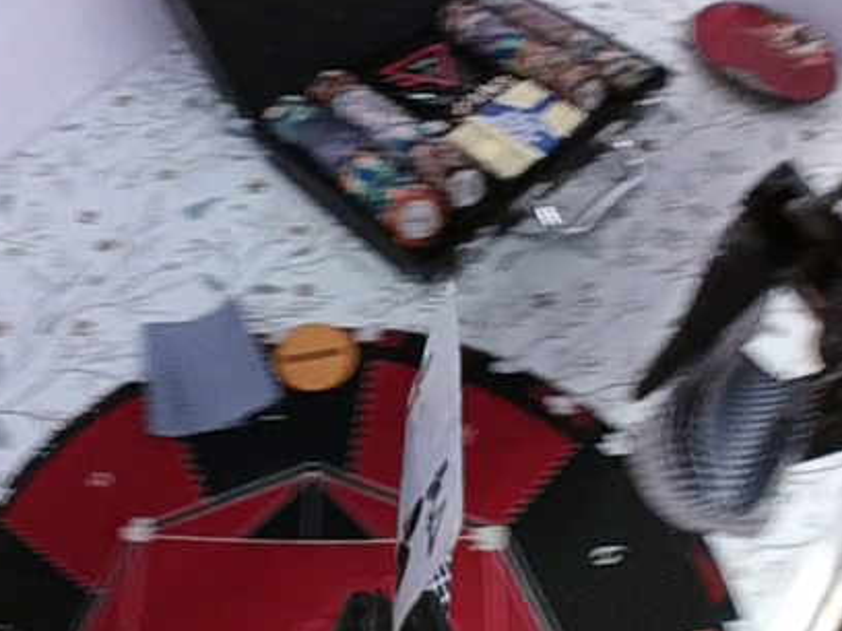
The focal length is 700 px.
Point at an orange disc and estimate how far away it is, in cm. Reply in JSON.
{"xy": [316, 359], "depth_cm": 43.8}
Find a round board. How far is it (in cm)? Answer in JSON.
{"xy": [155, 586], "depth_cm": 35.6}
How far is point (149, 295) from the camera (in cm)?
48.2
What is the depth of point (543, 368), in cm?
42.8
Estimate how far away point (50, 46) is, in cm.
57.1
